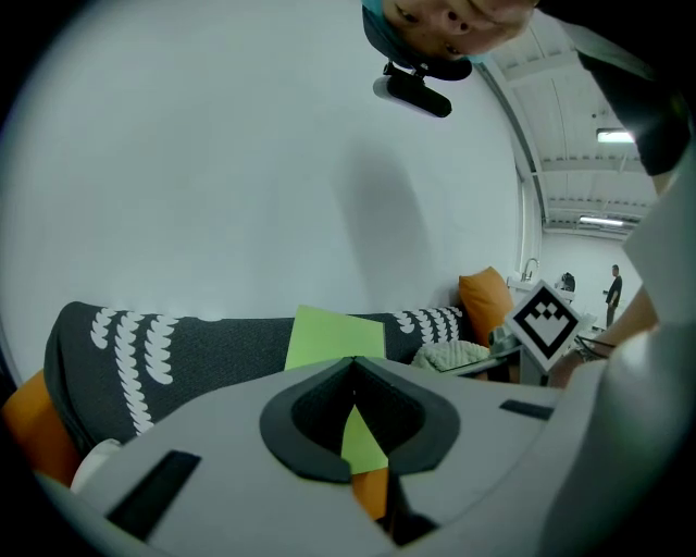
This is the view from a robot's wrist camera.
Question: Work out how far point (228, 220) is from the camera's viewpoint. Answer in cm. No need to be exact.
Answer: About 22 cm

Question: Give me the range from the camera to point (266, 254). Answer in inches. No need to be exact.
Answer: About 10 in

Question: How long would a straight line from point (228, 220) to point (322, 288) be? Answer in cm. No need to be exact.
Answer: About 20 cm

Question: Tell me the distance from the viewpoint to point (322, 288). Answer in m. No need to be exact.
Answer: About 0.31 m

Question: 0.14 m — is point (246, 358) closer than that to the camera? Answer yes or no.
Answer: No

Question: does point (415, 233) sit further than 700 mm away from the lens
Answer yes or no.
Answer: No

